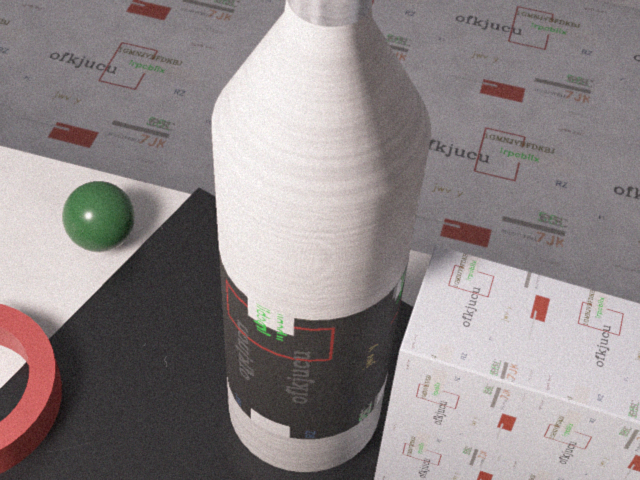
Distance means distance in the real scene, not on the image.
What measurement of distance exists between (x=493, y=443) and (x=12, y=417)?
261 millimetres

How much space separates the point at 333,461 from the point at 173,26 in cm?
153.2

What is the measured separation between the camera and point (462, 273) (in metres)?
0.460

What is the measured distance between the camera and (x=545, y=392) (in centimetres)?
42.5

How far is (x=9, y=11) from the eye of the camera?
1.980 m

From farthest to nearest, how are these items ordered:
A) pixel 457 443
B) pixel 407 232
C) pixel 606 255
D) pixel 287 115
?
pixel 606 255
pixel 457 443
pixel 407 232
pixel 287 115

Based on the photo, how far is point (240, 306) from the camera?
1.528 ft

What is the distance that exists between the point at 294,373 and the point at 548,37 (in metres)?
1.646

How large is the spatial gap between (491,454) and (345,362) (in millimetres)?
80

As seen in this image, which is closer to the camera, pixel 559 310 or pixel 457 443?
pixel 559 310

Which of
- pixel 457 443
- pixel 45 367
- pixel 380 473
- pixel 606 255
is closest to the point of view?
pixel 457 443

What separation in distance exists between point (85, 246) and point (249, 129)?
28.2 centimetres

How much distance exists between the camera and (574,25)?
2023 millimetres

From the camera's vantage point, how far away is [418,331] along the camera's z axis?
440mm

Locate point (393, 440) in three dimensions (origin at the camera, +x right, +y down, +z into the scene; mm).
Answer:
(36, 97, 498)

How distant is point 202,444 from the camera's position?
578mm

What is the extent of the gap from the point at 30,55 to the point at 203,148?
0.401m

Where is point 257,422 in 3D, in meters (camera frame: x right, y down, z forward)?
(-0.033, 0.096, 0.541)

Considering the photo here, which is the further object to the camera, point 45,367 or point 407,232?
point 45,367

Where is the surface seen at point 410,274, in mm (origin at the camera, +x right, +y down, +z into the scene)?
(58, 22, 658)

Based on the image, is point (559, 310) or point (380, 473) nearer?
point (559, 310)

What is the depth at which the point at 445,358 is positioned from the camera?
43.3 centimetres

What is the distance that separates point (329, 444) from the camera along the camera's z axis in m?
0.547
